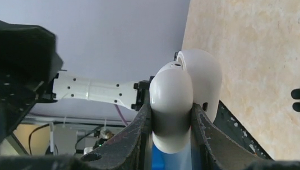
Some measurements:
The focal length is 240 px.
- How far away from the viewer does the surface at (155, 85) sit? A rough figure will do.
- 0.13 m
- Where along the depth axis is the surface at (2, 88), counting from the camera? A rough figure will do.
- 0.21 m
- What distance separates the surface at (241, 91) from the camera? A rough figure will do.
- 0.40 m
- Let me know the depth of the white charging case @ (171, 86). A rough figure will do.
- 0.12 m
